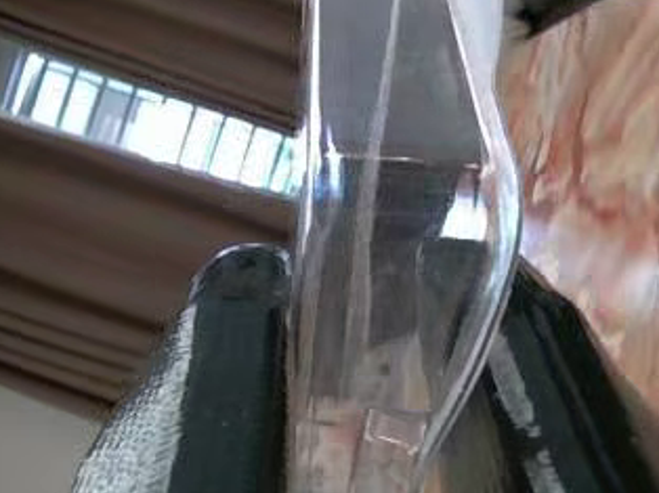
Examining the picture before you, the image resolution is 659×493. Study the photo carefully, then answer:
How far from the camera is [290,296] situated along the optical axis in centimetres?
8.1

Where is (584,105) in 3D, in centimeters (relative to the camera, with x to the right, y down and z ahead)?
(16.2, -9.0, 54.7)

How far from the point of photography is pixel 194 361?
0.070 m

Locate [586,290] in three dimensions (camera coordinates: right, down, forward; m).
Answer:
(0.131, 0.022, 0.442)

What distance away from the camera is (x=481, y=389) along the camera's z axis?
0.076 meters

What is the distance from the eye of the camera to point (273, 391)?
6.9 cm

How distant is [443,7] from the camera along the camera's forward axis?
4.06 inches

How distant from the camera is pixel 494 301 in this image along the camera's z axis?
0.247 feet

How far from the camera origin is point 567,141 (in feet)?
1.829

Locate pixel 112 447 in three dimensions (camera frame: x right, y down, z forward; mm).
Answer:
(-17, 16, 67)

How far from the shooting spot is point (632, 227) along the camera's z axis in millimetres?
410

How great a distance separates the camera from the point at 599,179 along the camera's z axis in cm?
47.7
